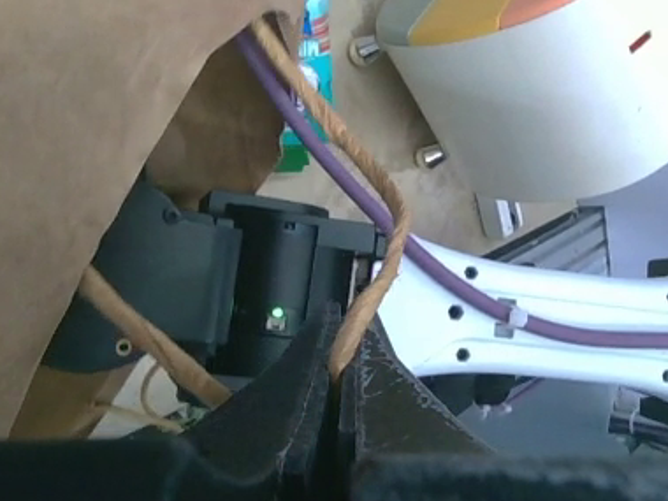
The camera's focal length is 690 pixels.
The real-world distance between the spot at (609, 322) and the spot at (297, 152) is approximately 29.2 cm.
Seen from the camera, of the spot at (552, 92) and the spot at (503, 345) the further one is the spot at (552, 92).
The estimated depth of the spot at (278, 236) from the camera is 27.1 cm.
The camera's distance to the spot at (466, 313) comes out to 28.3 cm.
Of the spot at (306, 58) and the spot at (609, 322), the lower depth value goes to the spot at (609, 322).
